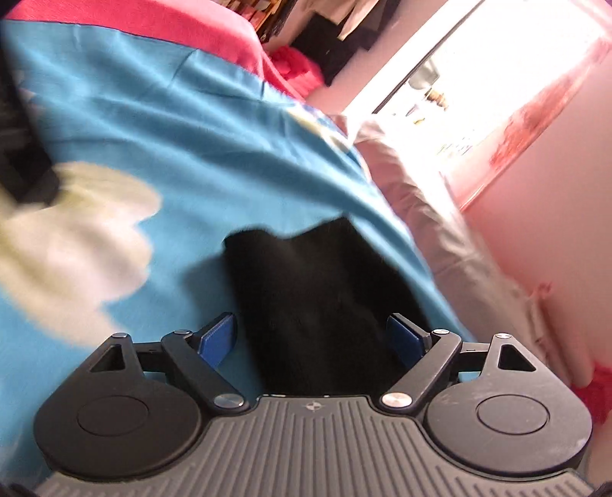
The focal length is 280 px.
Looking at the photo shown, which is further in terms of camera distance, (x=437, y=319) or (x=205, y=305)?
(x=437, y=319)

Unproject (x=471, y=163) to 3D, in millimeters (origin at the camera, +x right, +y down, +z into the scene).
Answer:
(828, -428, 1268)

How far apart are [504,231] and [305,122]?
120.1 centimetres

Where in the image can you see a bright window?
(478,57)

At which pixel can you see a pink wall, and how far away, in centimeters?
(554, 198), 94.8 centimeters

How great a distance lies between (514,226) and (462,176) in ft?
1.258

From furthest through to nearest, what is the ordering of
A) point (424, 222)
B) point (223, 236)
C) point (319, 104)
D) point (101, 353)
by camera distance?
point (319, 104)
point (424, 222)
point (223, 236)
point (101, 353)

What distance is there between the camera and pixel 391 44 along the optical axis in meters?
1.468

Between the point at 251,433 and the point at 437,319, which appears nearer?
the point at 251,433

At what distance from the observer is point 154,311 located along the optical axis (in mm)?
119

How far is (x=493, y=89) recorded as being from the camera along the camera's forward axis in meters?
1.301

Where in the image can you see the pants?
[317, 301]

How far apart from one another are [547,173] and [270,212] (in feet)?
4.603

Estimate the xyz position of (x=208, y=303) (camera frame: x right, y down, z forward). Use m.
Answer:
(-0.054, 0.030, 0.143)

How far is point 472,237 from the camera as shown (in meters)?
0.917

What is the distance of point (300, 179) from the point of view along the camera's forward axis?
272 millimetres

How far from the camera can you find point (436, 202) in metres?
0.833

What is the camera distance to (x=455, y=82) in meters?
1.633

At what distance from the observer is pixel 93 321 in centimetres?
9.4

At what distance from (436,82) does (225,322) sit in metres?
2.375
